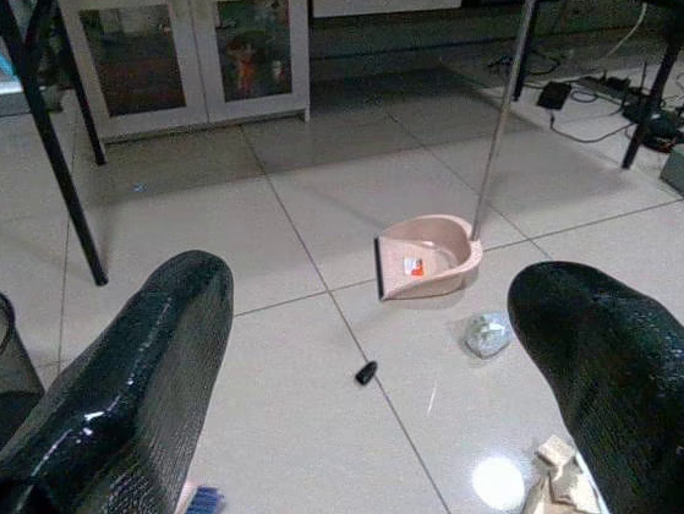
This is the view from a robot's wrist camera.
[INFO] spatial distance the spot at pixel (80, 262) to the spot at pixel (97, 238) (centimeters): 9.5
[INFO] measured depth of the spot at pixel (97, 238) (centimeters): 120.1
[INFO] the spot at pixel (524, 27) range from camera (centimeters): 79.4
